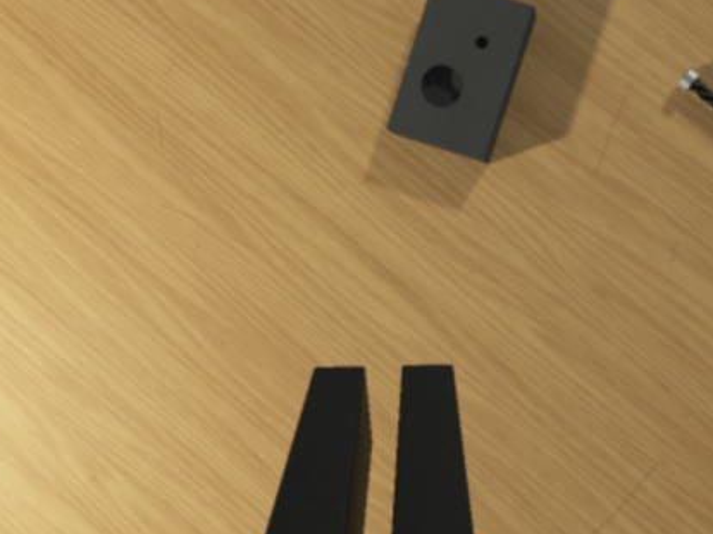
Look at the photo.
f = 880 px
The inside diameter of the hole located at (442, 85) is 1.7cm.
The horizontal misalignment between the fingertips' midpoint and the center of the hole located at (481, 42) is 10.1cm.
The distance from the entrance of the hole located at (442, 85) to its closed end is 0.6cm.
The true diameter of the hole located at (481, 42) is 0.5cm.
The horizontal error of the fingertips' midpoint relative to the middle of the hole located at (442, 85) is 8.8cm.
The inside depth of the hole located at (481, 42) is 0.6cm.
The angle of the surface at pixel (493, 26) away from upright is 89°.
